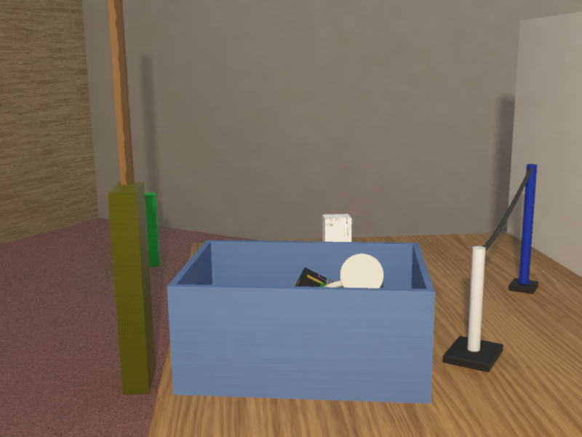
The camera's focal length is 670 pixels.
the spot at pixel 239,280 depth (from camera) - 1.21m.
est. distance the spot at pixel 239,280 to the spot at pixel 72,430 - 1.46m.
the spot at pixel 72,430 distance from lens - 2.35m.
